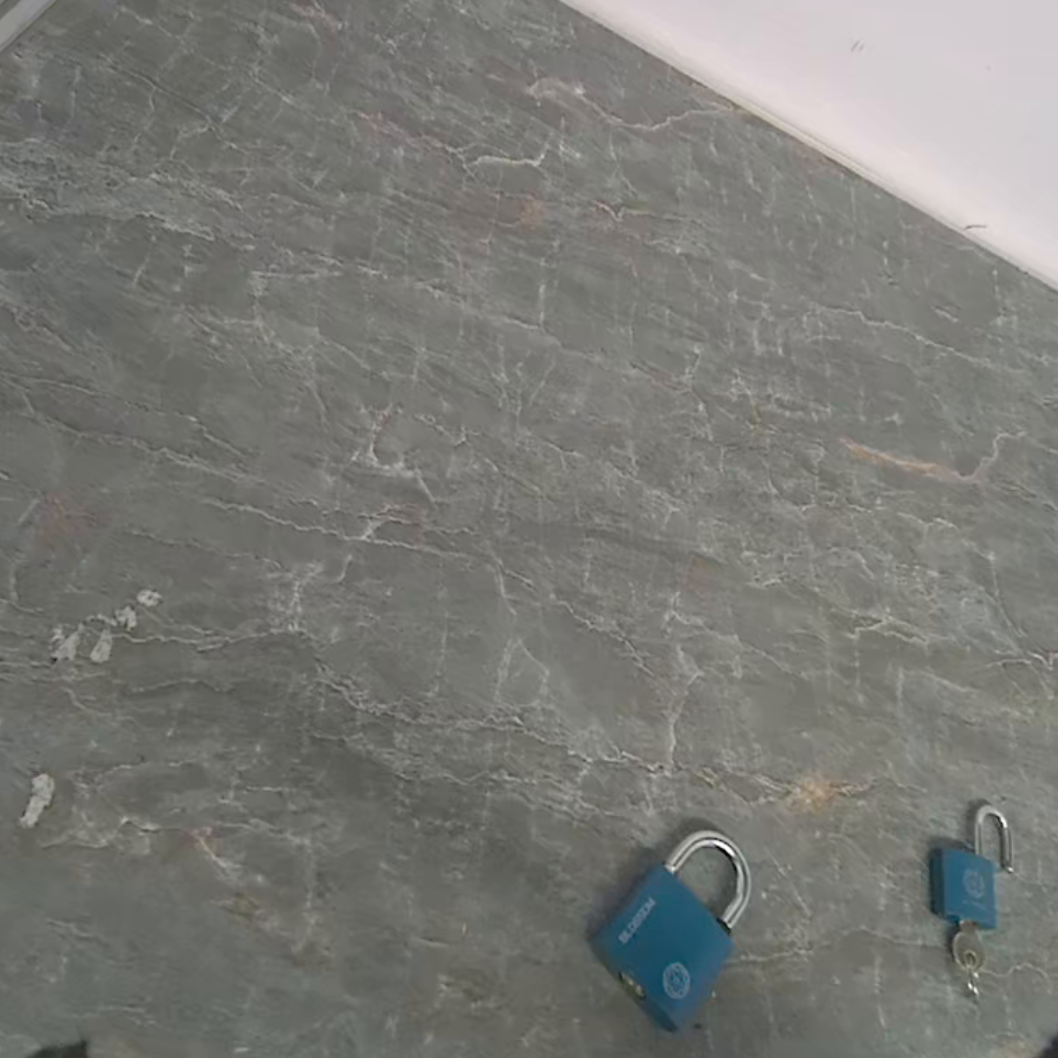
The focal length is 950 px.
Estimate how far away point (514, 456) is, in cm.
39.4
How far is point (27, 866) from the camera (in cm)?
27.6
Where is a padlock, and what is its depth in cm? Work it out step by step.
Position in the image: (664, 945)
Edges: (639, 884), (724, 958)
Span in pixels = √((724 - 639)² + (958 - 884)²) = 113 px
Actual span ≈ 3.6 cm
Depth = focal length × actual span / span in pixels = 950 × 3.6 / 113 = 30.3 cm
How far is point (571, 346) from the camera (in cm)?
43.0
